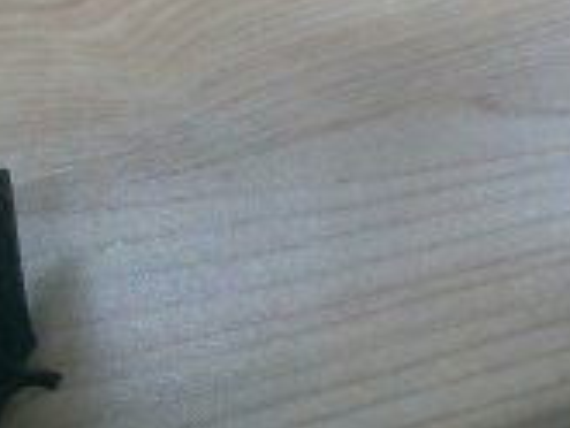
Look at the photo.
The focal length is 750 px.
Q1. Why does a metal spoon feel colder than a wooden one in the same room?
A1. Metal conducts heat away from your hand faster than wood does.

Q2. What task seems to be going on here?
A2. No clear task can be made out, as the view is mostly a bare, wood-grained surface.

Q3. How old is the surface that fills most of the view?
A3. The photo can't tell us that.

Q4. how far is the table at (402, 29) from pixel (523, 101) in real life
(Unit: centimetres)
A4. Roughly 2.7 cm.

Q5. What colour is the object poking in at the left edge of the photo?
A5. It is very dark, close to black.

